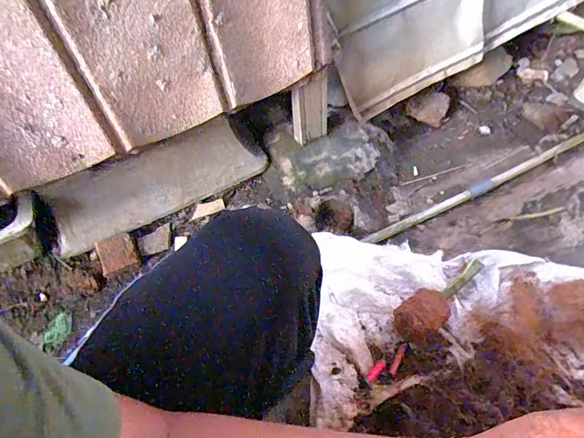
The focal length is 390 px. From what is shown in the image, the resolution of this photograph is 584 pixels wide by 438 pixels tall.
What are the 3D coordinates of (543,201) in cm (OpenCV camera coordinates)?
(59.3, -4.0, 92.4)

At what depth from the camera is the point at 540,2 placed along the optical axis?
997 millimetres

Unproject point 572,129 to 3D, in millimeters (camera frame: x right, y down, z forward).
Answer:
(758, -241, 1060)

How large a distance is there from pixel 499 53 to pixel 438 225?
564mm

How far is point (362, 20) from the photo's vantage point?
0.82 m

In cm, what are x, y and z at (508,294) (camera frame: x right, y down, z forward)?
(43.4, 15.2, 78.8)

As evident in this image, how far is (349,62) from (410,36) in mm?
166

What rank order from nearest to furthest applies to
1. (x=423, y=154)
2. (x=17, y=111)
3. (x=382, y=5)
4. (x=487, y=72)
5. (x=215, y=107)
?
(x=17, y=111), (x=215, y=107), (x=382, y=5), (x=423, y=154), (x=487, y=72)

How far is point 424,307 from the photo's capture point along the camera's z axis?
738 millimetres

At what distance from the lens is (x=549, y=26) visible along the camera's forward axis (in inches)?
41.86

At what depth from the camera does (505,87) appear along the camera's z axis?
123.4 centimetres

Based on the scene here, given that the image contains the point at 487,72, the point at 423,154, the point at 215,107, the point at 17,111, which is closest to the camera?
the point at 17,111

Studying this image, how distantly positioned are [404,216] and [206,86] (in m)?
0.52

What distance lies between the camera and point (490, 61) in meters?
1.11

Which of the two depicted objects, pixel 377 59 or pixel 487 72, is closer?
pixel 377 59

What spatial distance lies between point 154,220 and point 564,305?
846 millimetres

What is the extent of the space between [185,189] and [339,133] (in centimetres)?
38.0

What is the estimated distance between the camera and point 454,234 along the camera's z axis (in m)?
0.89

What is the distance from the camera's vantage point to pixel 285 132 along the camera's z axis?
96.1 centimetres

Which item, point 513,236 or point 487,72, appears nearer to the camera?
point 513,236

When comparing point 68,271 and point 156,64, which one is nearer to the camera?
point 156,64

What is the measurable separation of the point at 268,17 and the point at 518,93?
91.5 cm

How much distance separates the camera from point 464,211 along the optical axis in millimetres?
921
